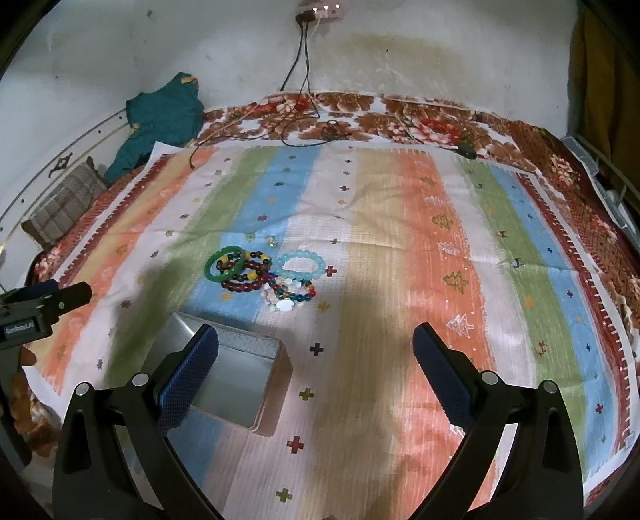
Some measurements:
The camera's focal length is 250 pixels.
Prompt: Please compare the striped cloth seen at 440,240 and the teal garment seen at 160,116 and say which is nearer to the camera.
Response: The striped cloth

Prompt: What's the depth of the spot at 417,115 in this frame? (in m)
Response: 0.704m

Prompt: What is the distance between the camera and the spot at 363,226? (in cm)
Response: 40.3cm

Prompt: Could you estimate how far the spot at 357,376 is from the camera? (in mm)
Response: 250mm

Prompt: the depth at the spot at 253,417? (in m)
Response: 0.220m

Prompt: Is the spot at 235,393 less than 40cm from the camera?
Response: Yes

